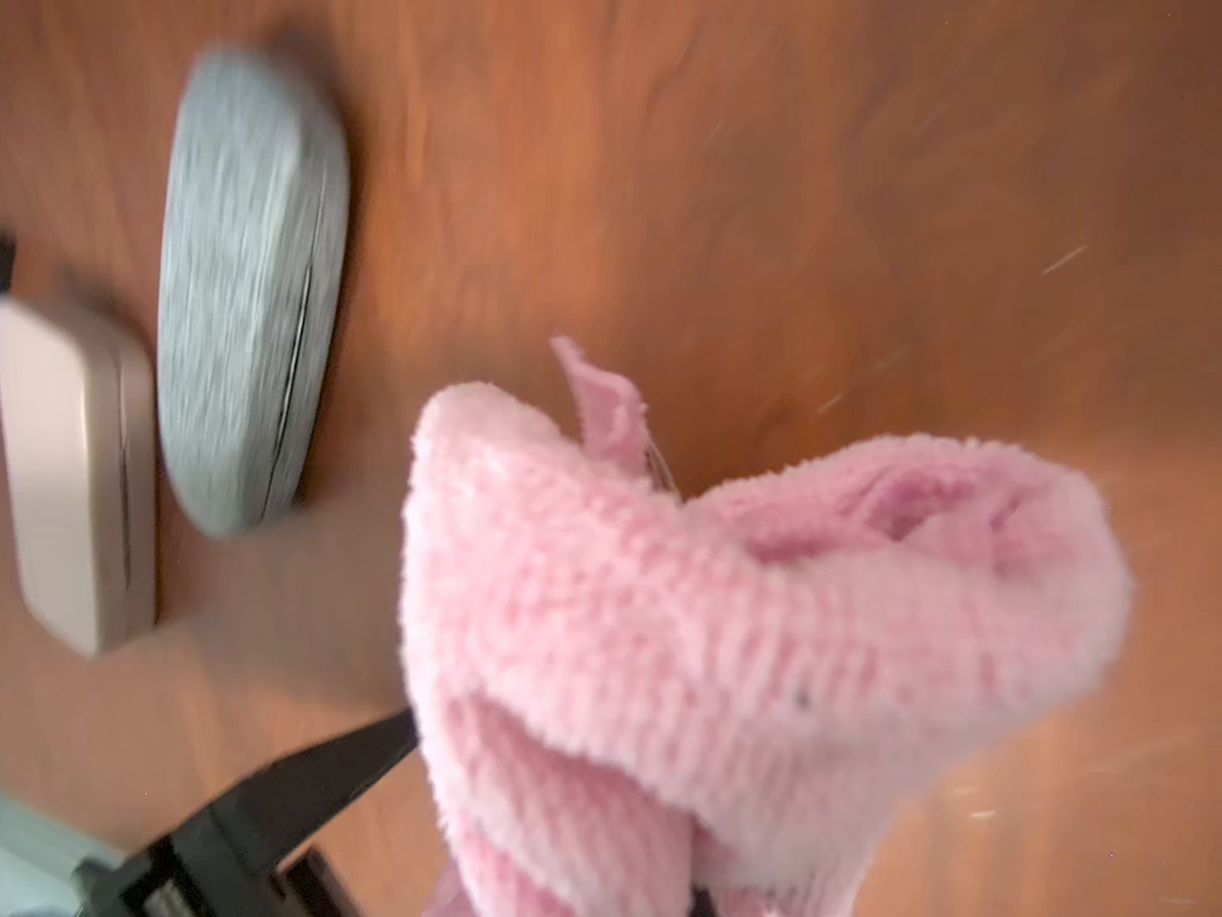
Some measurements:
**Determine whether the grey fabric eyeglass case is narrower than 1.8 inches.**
no

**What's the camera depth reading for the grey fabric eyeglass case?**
about 6.7 inches

